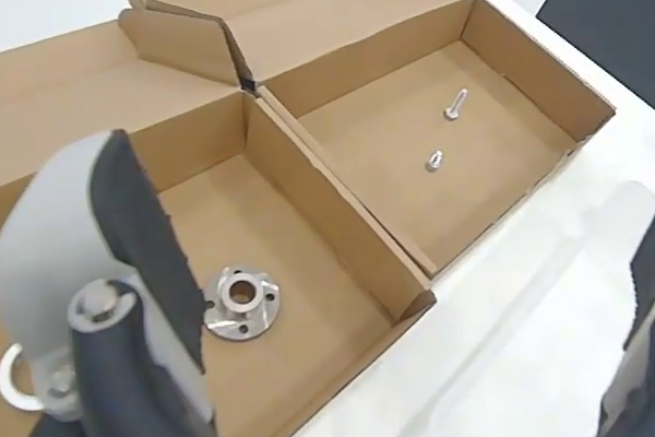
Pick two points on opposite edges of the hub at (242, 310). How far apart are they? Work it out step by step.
True span ≈ 5.2 cm
Endpoints: (241, 340), (244, 267)
Span in pixels = √((244 − 241)² + (340 − 267)²) = 73 px
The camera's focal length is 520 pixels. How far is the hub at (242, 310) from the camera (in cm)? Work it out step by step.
Depth = focal length × true span / span in pixels = 520 × 5.2 / 73 = 37.0 cm
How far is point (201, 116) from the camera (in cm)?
40.7
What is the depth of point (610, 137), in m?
0.646
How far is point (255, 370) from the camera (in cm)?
35.8
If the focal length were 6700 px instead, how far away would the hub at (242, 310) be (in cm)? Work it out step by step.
Depth = focal length × true span / span in pixels = 6700 × 5.2 / 73 = 477.3 cm
